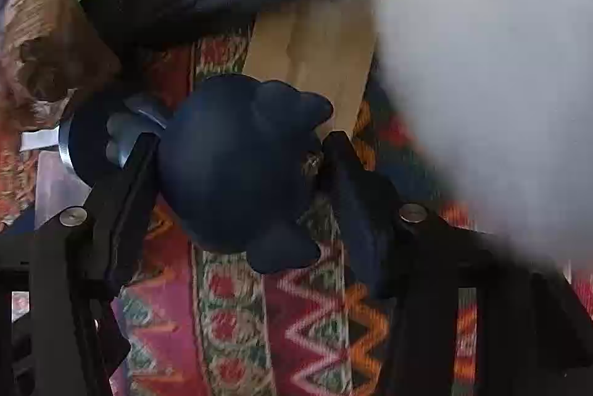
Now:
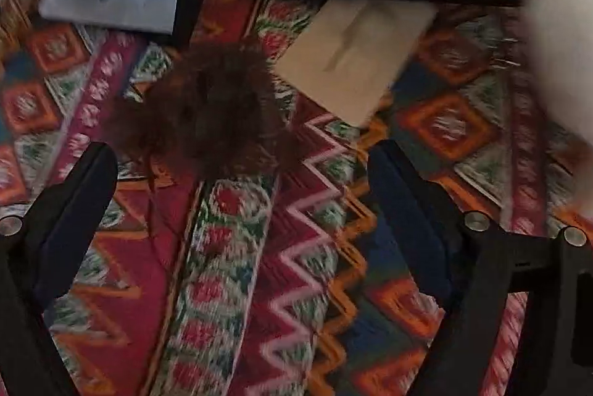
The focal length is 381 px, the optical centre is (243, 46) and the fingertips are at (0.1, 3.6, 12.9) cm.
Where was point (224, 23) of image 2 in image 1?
[171, 89]
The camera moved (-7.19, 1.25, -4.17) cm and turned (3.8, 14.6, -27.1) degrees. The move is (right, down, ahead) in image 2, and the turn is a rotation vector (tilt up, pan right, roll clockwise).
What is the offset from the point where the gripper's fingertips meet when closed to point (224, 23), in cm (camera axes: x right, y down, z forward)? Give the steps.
Same point in image 1: (171, 89)
Lens distortion: small
Corrected for the turn = (171, 89) rotated by (-3.8, -14.6, 27.1) degrees = (46, 54)
Disparity in x = 46 - 224 = -178 px
Pixels from centre = 46 - 243 = -197 px
Depth = (focal length * move right - pixels from centre * move ahead) / disparity = (381 * (-7.19) - (-197) * (-4.17)) / (-178) = (-2739.39 - 821.49) / (-178) = -3560.88 / (-178) = 20.0 cm
Right of the camera = (x - centre x) * depth / focal length = (224 - 243) * 20.0 / 381 = -1.0 cm
Down from the camera = (y - centre y) * depth / focal length = (23 - 46) * 20.0 / 381 = -1.2 cm
Offset = (right, down, depth) - fingertips = (-1.0, -1.2, 20.0) - (0.1, 3.6, 12.9) = (-1.1, -4.8, 7.1) cm
Between the fingers? no
